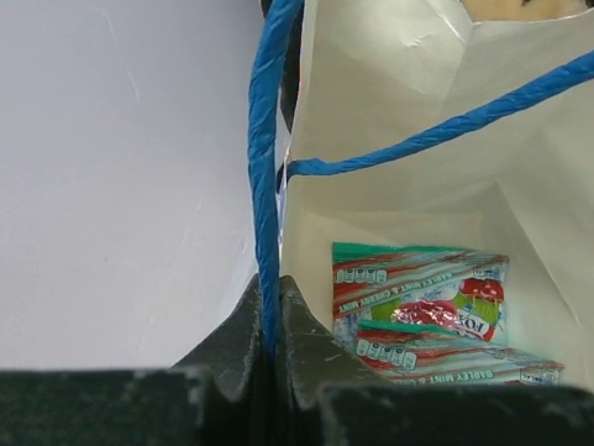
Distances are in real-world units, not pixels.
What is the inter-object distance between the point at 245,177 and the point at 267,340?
20.18 inches

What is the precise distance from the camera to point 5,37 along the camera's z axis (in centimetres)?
41.7

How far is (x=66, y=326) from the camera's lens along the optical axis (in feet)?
1.629

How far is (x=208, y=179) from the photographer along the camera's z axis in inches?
22.43

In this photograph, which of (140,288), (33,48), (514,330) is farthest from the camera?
(140,288)

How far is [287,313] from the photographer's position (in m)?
0.110

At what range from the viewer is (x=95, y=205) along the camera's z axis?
1.620ft

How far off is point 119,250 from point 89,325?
8.8 cm

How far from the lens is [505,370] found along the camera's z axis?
1.187 ft

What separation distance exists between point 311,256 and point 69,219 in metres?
0.251

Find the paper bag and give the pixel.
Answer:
(403, 101)

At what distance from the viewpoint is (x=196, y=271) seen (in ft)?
1.907

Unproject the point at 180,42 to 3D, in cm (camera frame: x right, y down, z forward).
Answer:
(-12.7, -19.6, 51.9)

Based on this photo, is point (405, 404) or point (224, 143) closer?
point (405, 404)

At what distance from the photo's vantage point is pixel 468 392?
3.4cm

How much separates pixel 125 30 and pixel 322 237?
290 millimetres

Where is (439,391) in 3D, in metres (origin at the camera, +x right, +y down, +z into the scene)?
(0.010, 0.012, 0.034)

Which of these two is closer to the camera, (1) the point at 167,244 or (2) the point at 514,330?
(2) the point at 514,330
